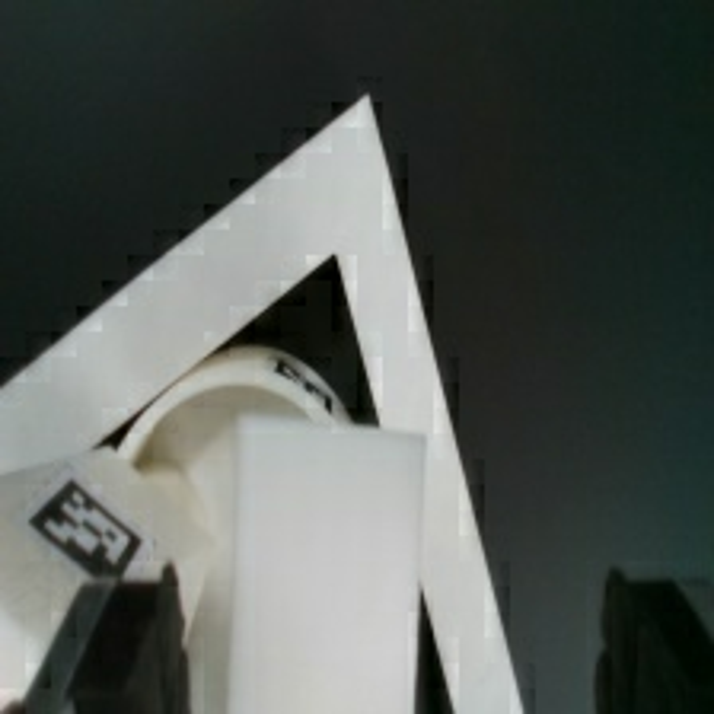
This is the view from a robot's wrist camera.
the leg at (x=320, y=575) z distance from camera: 9.2 cm
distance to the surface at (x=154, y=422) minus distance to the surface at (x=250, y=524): 5.8 cm
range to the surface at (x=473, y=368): 18.5 cm
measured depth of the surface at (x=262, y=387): 15.0 cm
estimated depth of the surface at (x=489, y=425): 18.6 cm
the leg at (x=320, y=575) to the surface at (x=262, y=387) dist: 6.4 cm
